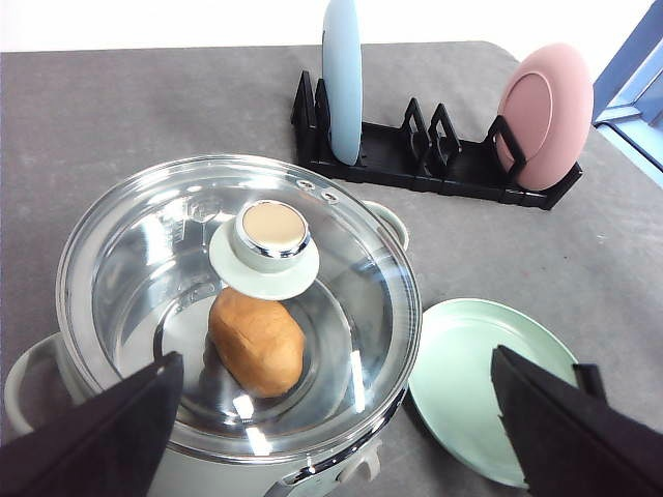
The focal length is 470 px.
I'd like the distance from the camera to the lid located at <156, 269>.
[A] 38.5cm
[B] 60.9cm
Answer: A
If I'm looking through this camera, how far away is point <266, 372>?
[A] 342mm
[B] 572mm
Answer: A
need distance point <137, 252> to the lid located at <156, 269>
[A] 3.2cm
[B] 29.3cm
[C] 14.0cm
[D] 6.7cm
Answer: A
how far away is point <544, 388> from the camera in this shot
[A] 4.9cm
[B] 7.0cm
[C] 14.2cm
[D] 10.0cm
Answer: D
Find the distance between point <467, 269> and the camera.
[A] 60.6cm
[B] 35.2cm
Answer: A
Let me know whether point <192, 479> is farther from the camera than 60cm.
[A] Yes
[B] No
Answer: B
